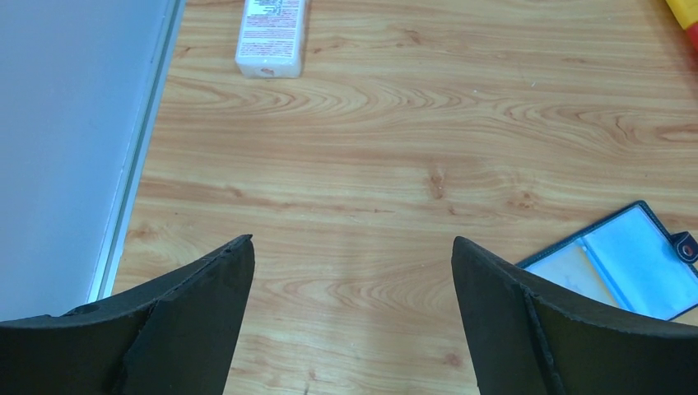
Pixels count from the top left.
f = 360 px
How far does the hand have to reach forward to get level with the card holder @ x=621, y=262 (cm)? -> 8.2 cm
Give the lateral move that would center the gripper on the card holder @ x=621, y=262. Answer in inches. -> right by 9.9 in
